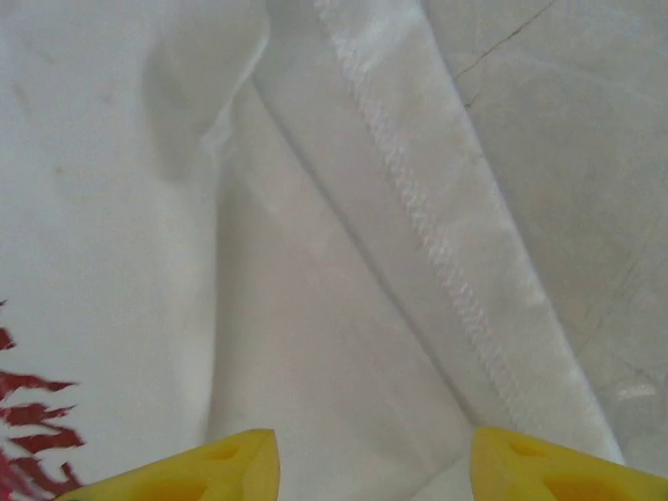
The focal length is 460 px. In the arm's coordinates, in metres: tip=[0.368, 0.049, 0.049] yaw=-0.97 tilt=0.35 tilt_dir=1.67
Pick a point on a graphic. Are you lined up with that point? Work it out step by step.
Graphic: pixel (29, 486)
Going straight down, the gripper lands at: (414, 366)
Offset right in the image ≈ -0.186 m
Offset up in the image ≈ -0.093 m
Image right, in the arm's axes = (cos(yaw), sin(yaw)) = (cos(-0.97), sin(-0.97)) = (0.565, -0.825)
Image up, in the arm's axes = (-sin(yaw), cos(yaw)) = (0.825, 0.565)
Move = offset right × image right + offset up × image up = -0.186 × (0.565, -0.825) + (-0.093) × (0.825, 0.565) = (-0.182, 0.101) m
Goal = tip + move = (0.368, 0.049) + (-0.182, 0.101) = (0.186, 0.150) m
Length of the move = √((-0.182)² + 0.101²) = 0.208 m
Lined up (within 0.02 m)? 0.208 ≥ 0.02, so no
